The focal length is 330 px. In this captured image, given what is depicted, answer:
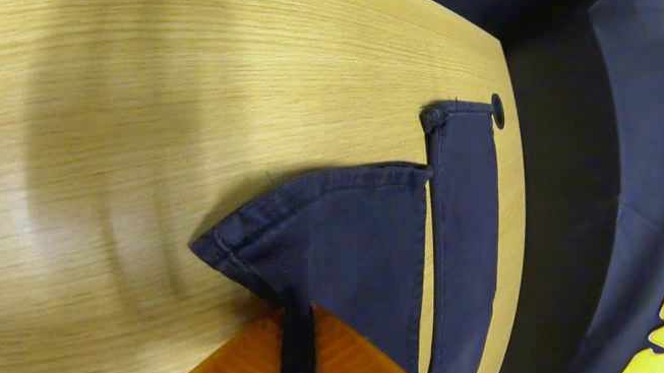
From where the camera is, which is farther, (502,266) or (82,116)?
(502,266)

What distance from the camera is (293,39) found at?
0.175 meters

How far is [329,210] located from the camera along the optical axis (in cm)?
18.7

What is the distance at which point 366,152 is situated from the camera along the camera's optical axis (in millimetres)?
216

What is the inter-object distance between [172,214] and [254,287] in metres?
0.058

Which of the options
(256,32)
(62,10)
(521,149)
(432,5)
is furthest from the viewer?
(521,149)

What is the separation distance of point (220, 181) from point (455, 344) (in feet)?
1.176

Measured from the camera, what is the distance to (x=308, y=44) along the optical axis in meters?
0.183

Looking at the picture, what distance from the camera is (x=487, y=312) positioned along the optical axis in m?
0.409

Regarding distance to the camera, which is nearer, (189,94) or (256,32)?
(189,94)

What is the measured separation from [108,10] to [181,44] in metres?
0.043

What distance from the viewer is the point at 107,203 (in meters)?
0.110

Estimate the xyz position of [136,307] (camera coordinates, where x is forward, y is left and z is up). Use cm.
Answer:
(11.6, 8.5, -6.2)

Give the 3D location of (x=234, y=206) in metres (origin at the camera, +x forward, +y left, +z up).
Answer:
(0.152, 0.047, -0.011)

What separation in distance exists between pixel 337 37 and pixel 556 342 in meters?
0.746

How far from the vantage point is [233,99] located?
0.492ft

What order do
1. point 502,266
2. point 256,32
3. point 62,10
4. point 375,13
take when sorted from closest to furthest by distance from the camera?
point 62,10, point 256,32, point 375,13, point 502,266

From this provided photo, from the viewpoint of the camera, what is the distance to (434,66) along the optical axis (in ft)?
0.956

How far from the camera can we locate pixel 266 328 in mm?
125

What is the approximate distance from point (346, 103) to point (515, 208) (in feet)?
1.395

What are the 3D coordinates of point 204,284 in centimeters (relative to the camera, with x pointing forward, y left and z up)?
(14.0, 6.0, -5.3)

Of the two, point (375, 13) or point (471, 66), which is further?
point (471, 66)

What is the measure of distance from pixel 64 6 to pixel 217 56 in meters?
0.086
